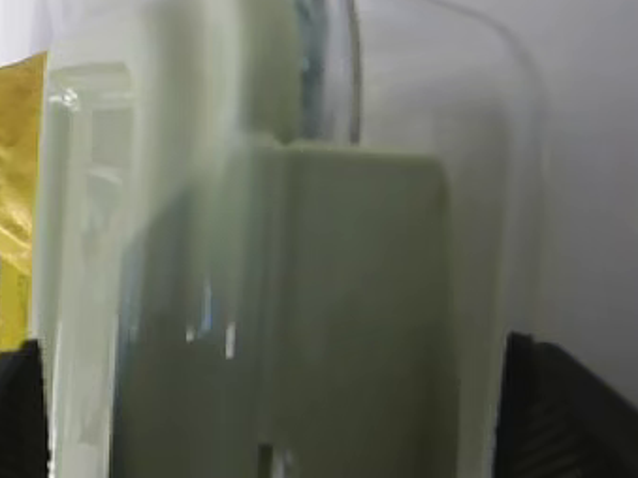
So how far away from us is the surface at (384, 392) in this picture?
106 millimetres from the camera.
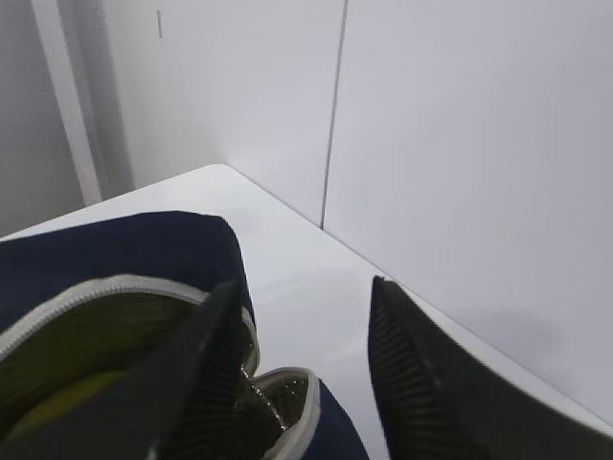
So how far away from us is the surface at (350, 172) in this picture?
568 millimetres from the camera.
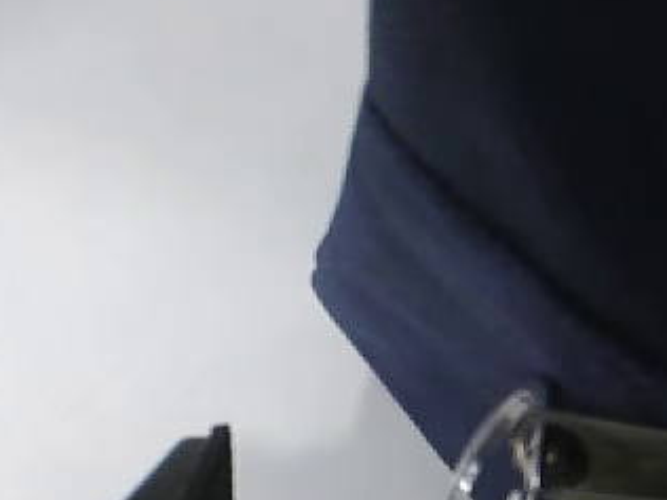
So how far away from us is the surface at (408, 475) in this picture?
190 millimetres from the camera.
